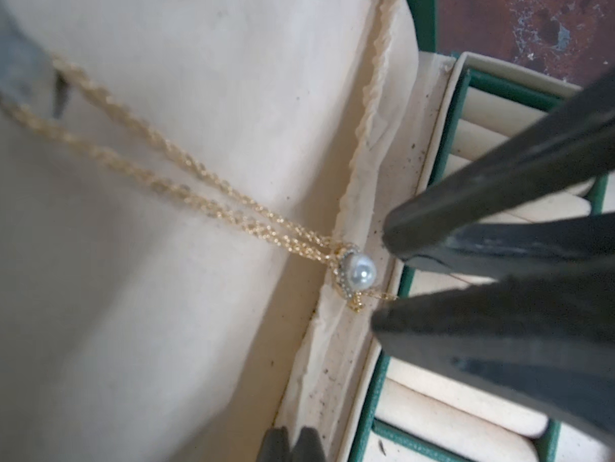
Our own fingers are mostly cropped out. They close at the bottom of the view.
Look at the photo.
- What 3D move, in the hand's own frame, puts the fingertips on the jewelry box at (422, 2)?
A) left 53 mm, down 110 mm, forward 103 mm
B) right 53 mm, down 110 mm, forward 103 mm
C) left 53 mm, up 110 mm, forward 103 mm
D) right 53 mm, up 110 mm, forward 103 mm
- D) right 53 mm, up 110 mm, forward 103 mm
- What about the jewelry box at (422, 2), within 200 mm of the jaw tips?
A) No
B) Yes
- B) Yes
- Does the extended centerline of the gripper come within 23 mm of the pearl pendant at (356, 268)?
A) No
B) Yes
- A) No
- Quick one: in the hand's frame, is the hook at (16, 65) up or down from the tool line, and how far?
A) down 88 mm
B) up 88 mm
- B) up 88 mm
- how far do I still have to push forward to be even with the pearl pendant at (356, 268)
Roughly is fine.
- 27 mm
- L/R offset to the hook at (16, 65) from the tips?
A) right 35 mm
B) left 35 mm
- B) left 35 mm
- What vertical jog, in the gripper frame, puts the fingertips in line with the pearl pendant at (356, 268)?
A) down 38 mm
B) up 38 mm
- B) up 38 mm
